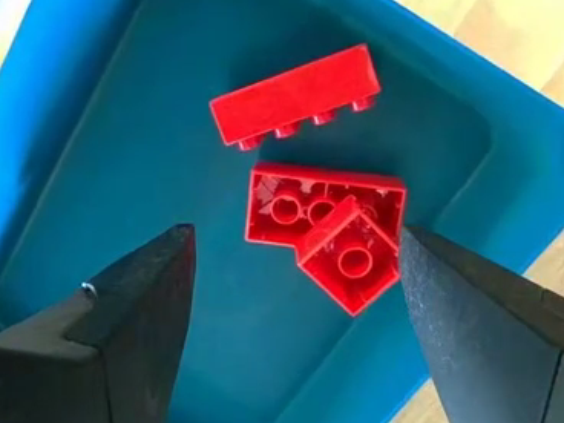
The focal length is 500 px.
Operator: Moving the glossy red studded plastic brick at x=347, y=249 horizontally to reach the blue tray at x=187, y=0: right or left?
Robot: Left.
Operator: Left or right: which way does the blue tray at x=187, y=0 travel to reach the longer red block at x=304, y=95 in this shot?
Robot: Right.
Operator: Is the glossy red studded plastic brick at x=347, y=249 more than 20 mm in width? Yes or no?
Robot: Yes.
